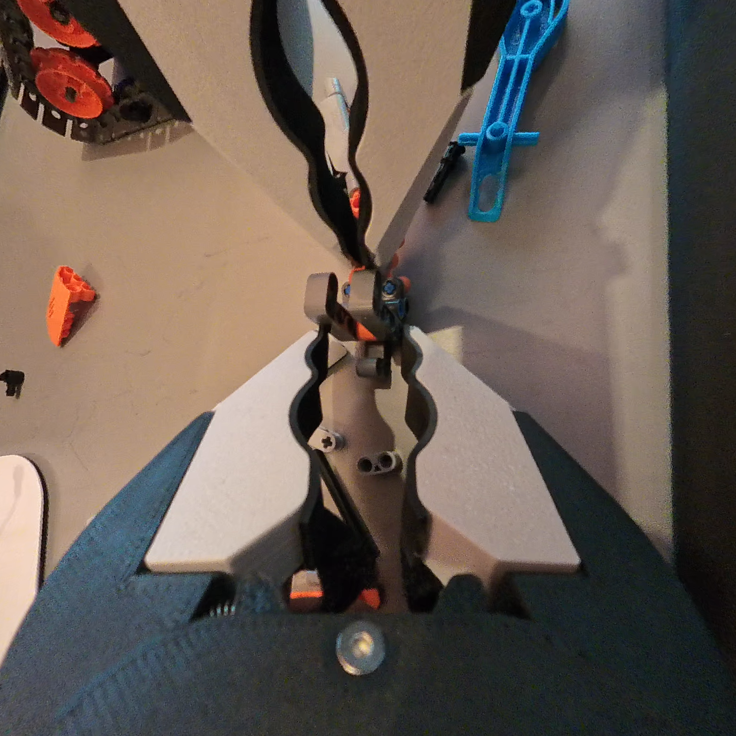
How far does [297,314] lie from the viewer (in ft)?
0.58

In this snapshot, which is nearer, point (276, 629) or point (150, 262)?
point (276, 629)

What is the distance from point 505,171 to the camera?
0.14 metres

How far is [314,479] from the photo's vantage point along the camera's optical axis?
0.08 m

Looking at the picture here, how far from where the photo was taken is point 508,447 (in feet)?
0.28

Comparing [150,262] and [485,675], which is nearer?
[485,675]

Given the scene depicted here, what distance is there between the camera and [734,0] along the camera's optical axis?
119mm

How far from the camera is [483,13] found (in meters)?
0.07

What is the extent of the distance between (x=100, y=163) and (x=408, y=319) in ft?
0.74

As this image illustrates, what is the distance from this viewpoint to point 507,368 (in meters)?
0.14

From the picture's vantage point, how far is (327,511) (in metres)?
0.15

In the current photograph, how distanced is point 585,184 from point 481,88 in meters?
0.06

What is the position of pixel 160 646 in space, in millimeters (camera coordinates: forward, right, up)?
(49, -26, -35)

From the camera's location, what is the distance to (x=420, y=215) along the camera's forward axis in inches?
6.46

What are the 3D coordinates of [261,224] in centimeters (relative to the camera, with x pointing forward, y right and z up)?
(19.2, -5.1, 6.9)

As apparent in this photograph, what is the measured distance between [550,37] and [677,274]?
9.9cm

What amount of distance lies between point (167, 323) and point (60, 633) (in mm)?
172

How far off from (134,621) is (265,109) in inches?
3.64

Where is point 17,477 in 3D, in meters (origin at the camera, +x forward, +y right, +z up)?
(0.218, -0.195, -0.061)

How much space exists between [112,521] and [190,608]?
0.02 m
